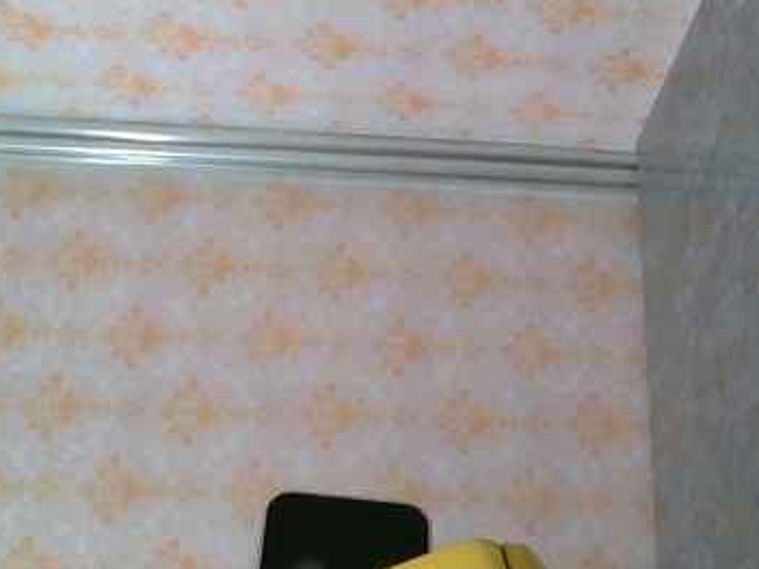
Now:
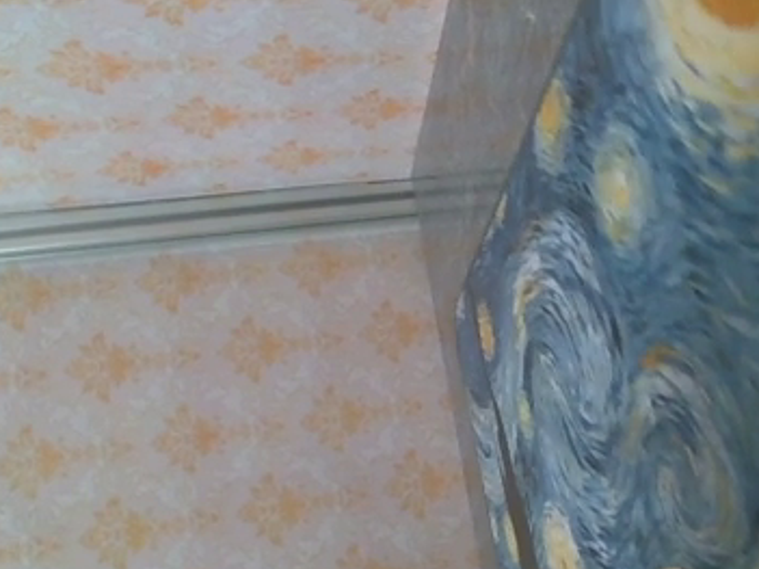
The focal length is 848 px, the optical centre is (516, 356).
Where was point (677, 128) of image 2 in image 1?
moved
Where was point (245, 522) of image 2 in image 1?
[438, 428]
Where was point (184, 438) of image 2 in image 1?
[398, 345]
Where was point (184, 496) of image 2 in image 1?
[390, 395]
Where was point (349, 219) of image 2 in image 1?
[570, 180]
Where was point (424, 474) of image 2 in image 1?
[604, 417]
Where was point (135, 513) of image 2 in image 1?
[346, 401]
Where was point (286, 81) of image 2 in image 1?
[555, 29]
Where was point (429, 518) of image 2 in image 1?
[603, 457]
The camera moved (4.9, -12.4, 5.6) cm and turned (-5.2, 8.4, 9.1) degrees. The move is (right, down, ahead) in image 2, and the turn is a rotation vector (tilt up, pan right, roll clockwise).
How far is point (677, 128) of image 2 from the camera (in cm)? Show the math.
Same point in image 1: it moved, so can't triangulate
Depth by eye ≈ 8.0 cm
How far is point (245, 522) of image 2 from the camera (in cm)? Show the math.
Same point in image 1: (438, 428)
Lens distortion: small
Corrected for the turn = (438, 428) rotated by (5.2, -8.4, -9.1) degrees = (318, 373)
Parallax in y = 373 - 522 = -149 px
Pixels from centre = 373 - 356 = 17 px
Depth = (focal length * move down - pixels from centre * move ahead) / parallax = (848 * (-12.4) - 17 * 5.6) / (-149) = (-10515.2 - 95.2) / (-149) = -10610.4 / (-149) = 71.2 cm
